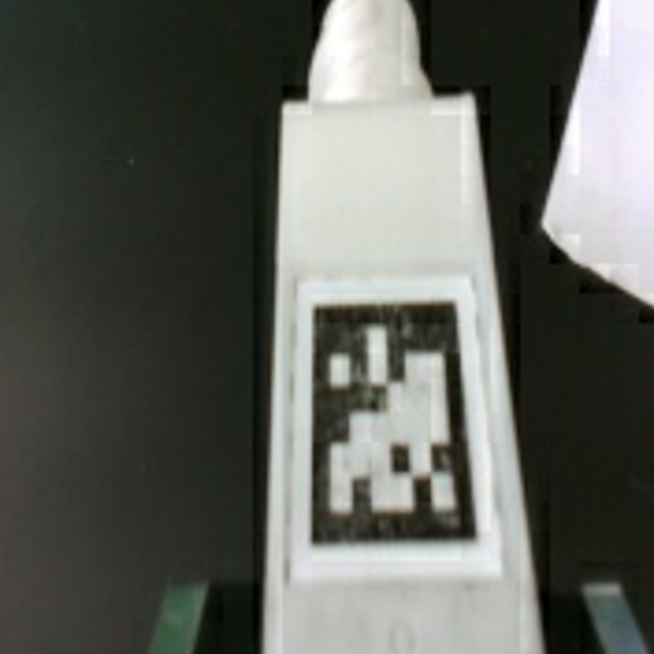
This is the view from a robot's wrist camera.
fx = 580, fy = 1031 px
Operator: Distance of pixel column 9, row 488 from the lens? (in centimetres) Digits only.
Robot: 17.5
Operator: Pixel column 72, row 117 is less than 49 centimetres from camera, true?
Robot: Yes
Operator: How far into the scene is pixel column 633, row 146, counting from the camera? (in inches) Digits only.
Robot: 7.4
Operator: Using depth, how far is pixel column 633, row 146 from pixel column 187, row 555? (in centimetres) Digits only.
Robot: 15.5
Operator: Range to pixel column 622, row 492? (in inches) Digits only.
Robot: 5.9
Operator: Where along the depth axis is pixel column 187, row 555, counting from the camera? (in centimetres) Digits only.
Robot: 16.1
